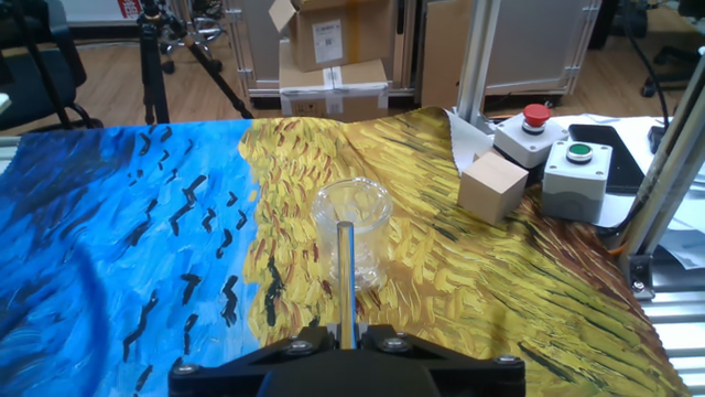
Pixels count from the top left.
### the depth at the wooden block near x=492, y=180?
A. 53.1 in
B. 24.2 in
B. 24.2 in

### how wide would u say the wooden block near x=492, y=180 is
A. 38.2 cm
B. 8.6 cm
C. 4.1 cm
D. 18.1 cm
B. 8.6 cm

